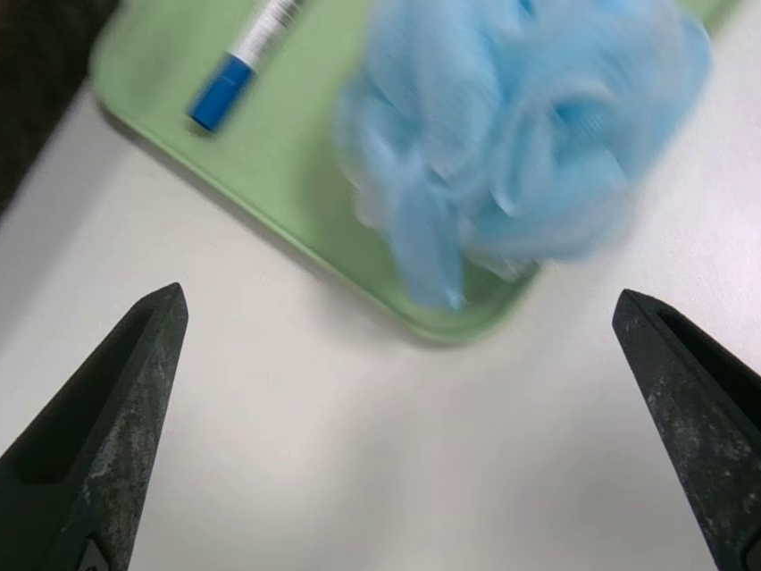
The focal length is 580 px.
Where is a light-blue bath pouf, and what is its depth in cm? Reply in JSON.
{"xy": [513, 134], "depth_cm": 17.1}
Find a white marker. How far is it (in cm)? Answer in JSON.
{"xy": [244, 62], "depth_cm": 29.1}
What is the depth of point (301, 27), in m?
0.303
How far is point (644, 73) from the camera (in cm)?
16.7
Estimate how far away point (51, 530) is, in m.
0.066
